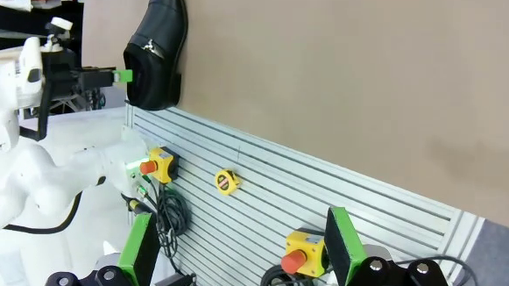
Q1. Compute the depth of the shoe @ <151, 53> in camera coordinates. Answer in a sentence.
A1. From the look of it, the shoe @ <151, 53> is 55.6 cm from the camera.

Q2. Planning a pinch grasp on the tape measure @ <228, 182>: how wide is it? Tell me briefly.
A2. Width-wise, the tape measure @ <228, 182> comes in at 5.9 cm.

